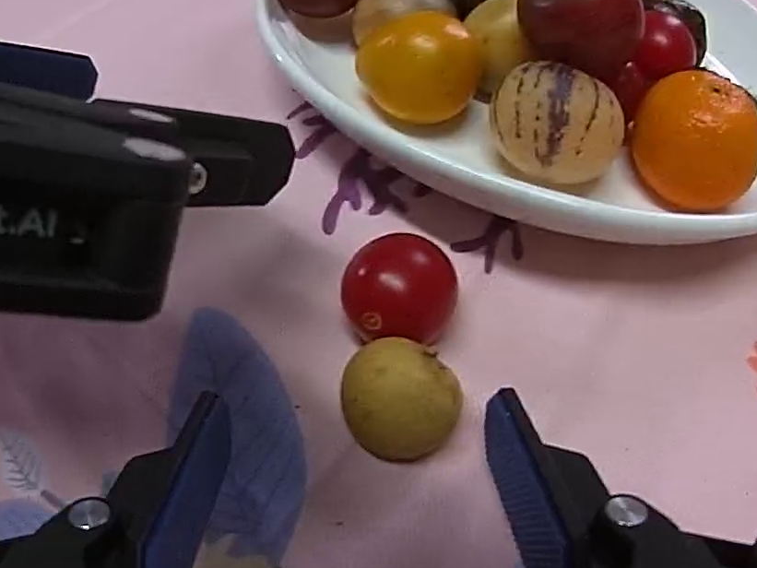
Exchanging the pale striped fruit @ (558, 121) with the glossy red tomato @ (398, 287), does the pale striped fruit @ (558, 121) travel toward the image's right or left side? left
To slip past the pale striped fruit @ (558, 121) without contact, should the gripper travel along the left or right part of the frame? left
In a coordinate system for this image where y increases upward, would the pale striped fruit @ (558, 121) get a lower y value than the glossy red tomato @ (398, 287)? no
